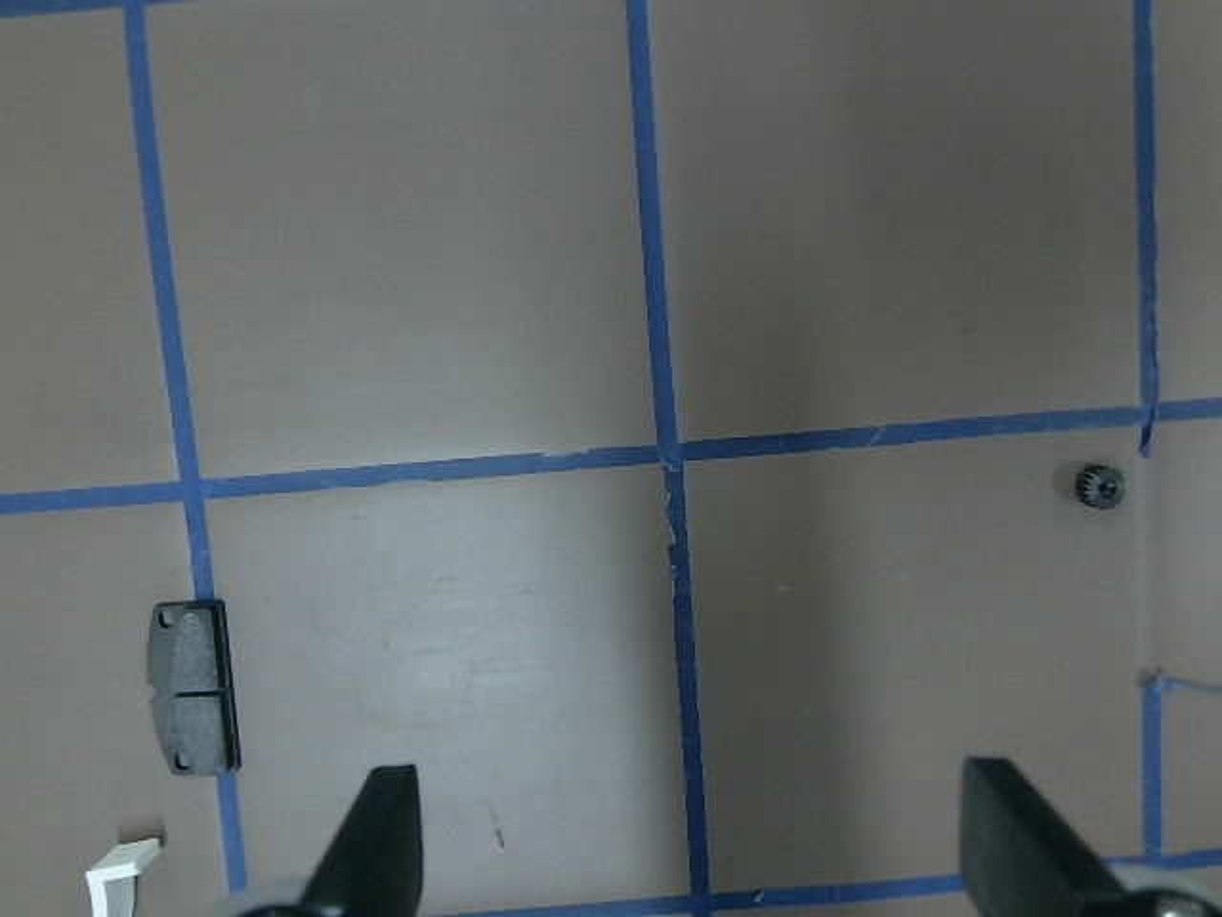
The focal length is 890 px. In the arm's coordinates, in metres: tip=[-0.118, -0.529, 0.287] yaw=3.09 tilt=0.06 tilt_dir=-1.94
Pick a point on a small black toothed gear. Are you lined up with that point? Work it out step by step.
Small black toothed gear: pixel (1100, 482)
Going straight down, the gripper lands at: (634, 544)
Gap right in the image ≈ 0.234 m
Gap up in the image ≈ 0.027 m
Image right, in the arm's axes = (cos(yaw), sin(yaw)) = (cos(3.09), sin(3.09)) = (-0.999, 0.052)
Image up, in the arm's axes = (-sin(yaw), cos(yaw)) = (-0.052, -0.999)
Move = gap right × image right + gap up × image up = 0.234 × (-0.999, 0.052) + 0.027 × (-0.052, -0.999) = (-0.235, -0.015) m
Goal = tip + move = (-0.118, -0.529) + (-0.235, -0.015) = (-0.353, -0.544) m
Distance to move = √((-0.235)² + (-0.015)²) = 0.235 m
Lined up (within 0.02 m)? 0.235 ≥ 0.02, so no
